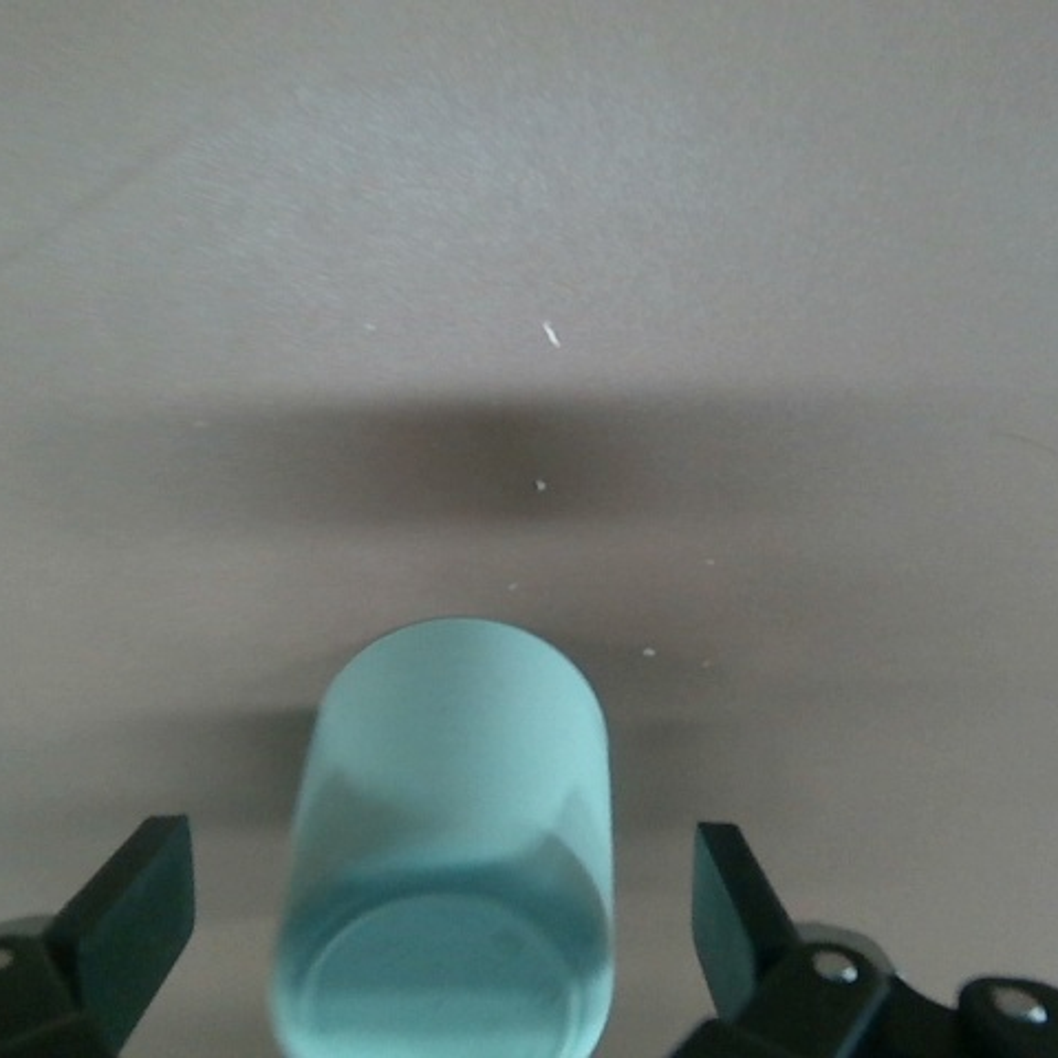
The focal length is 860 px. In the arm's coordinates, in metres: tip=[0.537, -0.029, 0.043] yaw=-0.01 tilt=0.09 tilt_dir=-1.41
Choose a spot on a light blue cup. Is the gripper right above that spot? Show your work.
Light blue cup: at (450, 902)
Going straight down, the gripper lands at: (451, 842)
Gap right in the image: about 0.001 m
Gap up in the image: about 0.010 m (as if seen from straight overhead; perspective puts the point's pixel below the landing spot)
Image right, in the arm's axes = (cos(yaw), sin(yaw)) = (cos(-0.01), sin(-0.01)) = (1.000, -0.010)
Image up, in the arm's axes = (-sin(yaw), cos(yaw)) = (0.010, 1.000)
Move = gap right * image right + gap up * image up = 0.001 * (1.000, -0.010) + 0.010 * (0.010, 1.000) = (0.001, 0.010) m
New position = tip + move = (0.537, -0.029) + (0.001, 0.010) = (0.538, -0.019) m
Length of the move = sqrt(0.001^2 + 0.010^2) = 0.010 m
Lined up (within 0.02 m)? 0.010 < 0.02, so yes
